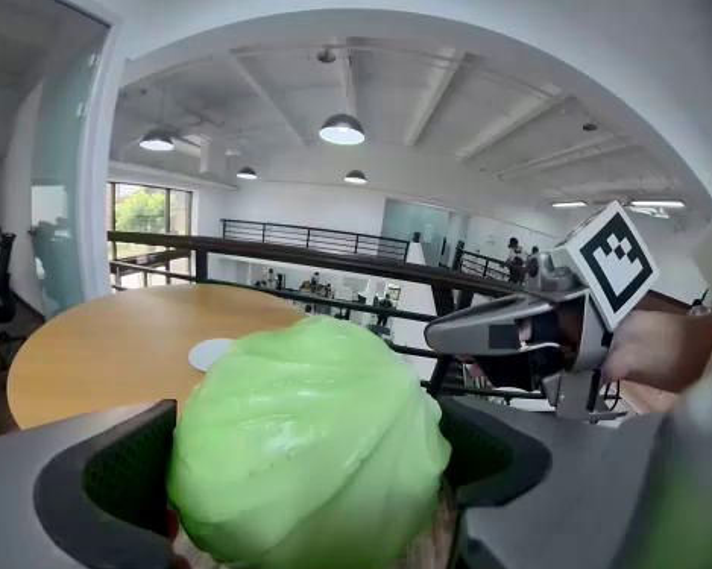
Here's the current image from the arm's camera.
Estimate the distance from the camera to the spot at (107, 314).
1.6 ft.
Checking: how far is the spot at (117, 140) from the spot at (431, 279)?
16.7 ft.
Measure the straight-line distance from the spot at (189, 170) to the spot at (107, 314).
19.0 ft.
